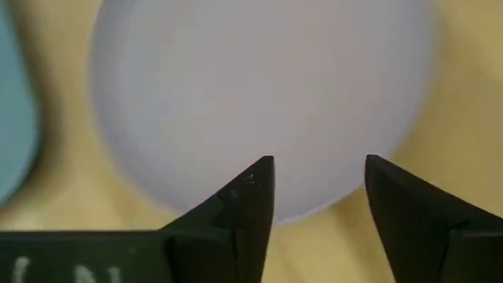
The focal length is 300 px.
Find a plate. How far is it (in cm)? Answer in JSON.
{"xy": [261, 55], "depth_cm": 24.1}
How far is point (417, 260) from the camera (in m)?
0.07
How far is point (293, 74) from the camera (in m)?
0.23
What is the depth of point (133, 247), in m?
0.04
